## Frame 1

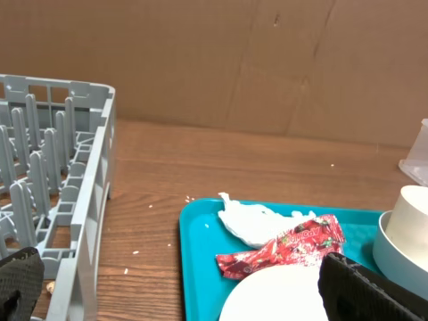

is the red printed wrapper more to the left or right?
Right.
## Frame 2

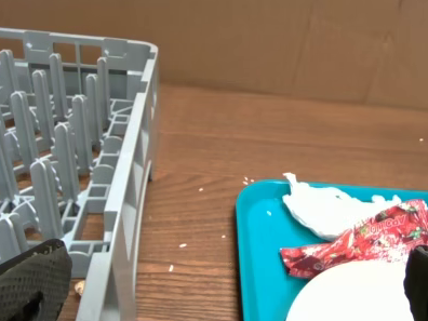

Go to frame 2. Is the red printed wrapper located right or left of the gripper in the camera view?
Right.
